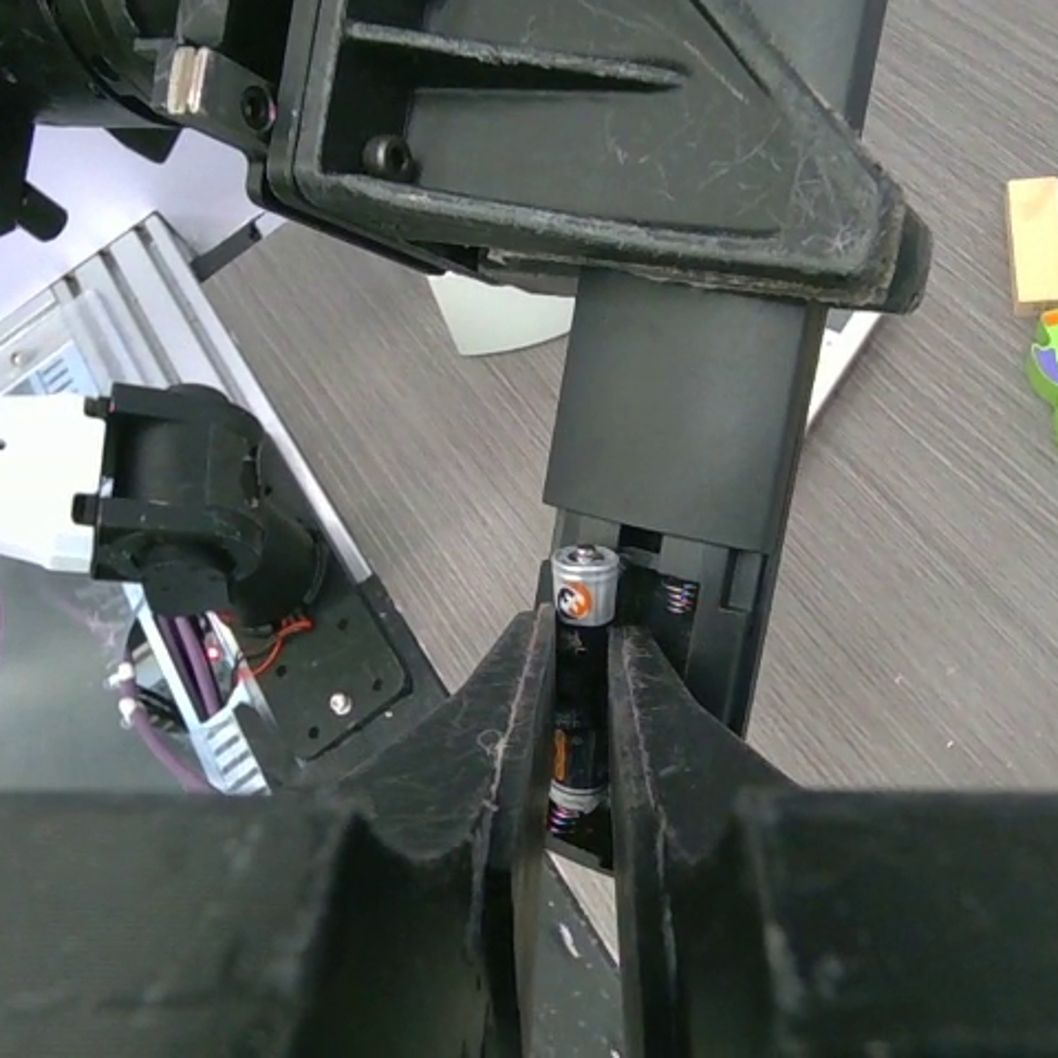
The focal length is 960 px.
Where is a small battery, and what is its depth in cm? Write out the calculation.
Position in the image: (583, 563)
Edge pixels: (584, 814), (586, 547)
Size in pixels = √((586 - 584)² + (814 - 547)²) = 267 px
Actual size ≈ 4.1 cm
Depth = focal length · actual size / size in pixels = 960 · 4.1 / 267 = 14.7 cm
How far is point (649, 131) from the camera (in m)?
0.130
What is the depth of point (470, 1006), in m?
0.065
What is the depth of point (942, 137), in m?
0.527
